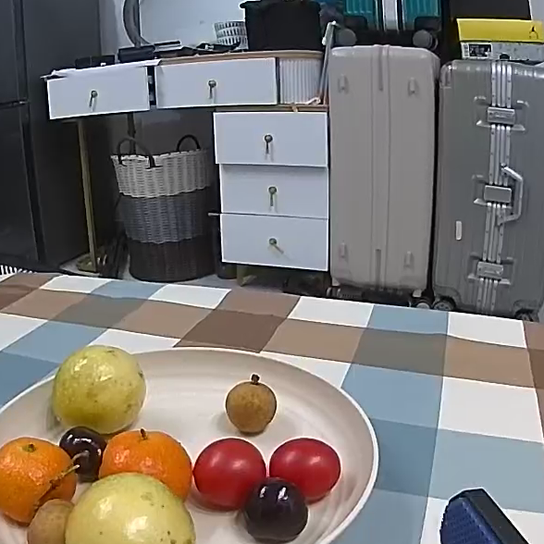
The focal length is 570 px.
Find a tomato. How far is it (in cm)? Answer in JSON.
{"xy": [307, 463], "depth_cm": 29.9}
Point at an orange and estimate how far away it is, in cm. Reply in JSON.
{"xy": [30, 472], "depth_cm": 29.0}
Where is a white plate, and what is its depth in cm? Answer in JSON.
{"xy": [189, 384], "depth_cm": 42.4}
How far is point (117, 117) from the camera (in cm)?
274.1
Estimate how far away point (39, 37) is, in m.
2.483
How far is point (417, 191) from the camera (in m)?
2.060
